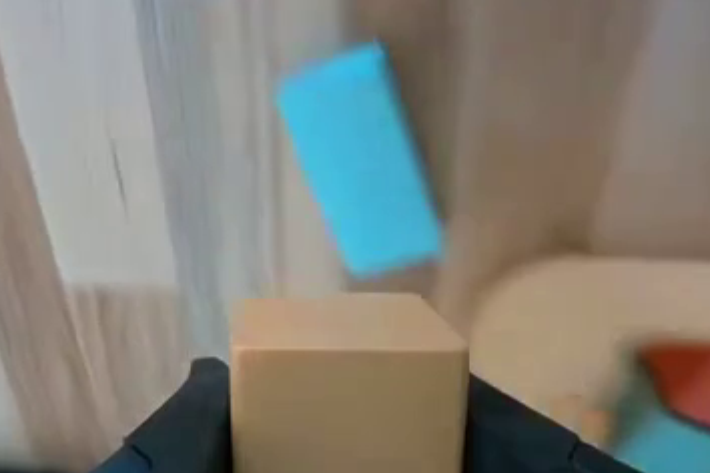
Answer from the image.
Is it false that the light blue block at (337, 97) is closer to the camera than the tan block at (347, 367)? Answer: yes
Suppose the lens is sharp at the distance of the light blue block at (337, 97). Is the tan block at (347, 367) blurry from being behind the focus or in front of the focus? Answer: in front of the focus
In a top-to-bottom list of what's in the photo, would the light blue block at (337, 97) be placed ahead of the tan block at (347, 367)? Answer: yes
